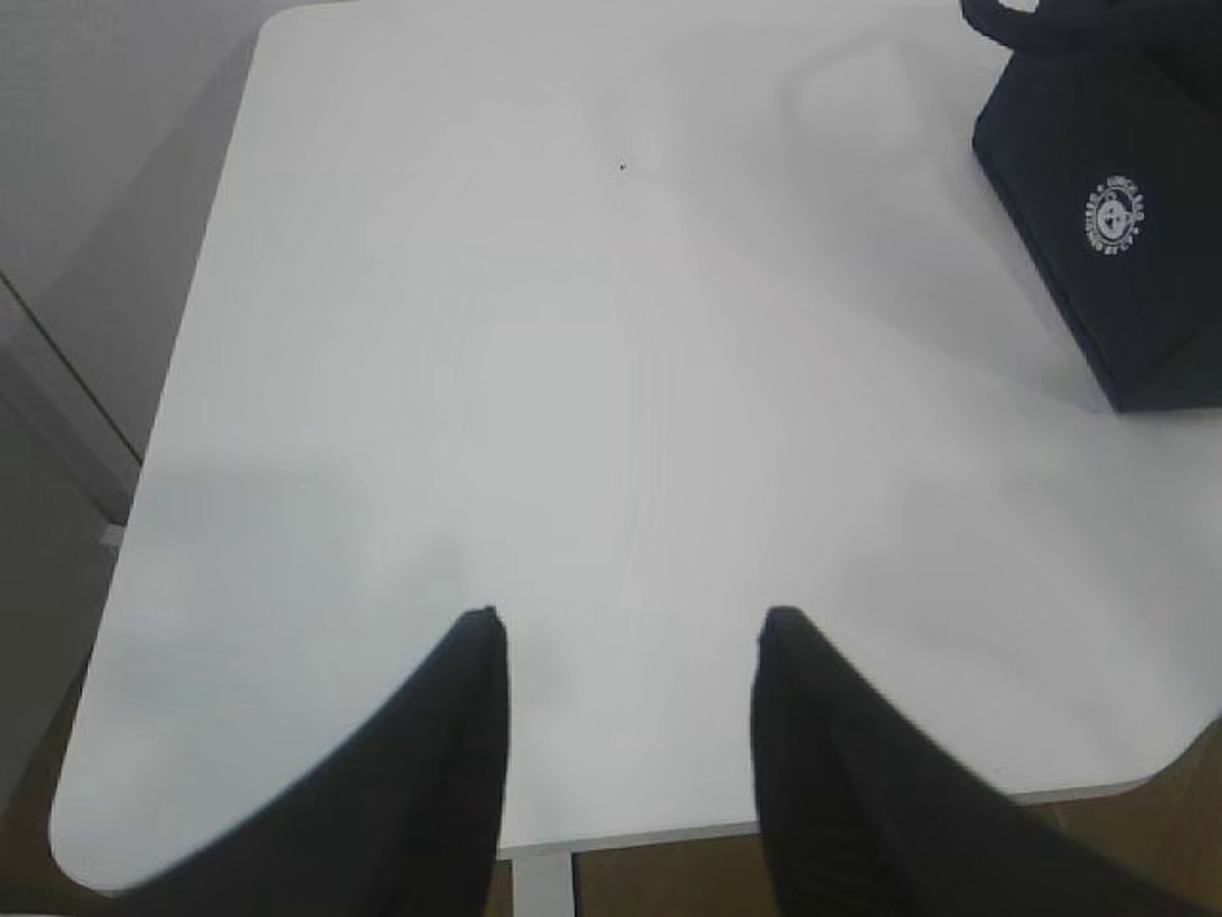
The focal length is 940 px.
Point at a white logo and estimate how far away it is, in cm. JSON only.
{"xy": [1117, 205], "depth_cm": 42.2}
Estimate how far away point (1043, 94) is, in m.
0.47
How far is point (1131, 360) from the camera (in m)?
0.42
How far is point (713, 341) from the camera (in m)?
0.47
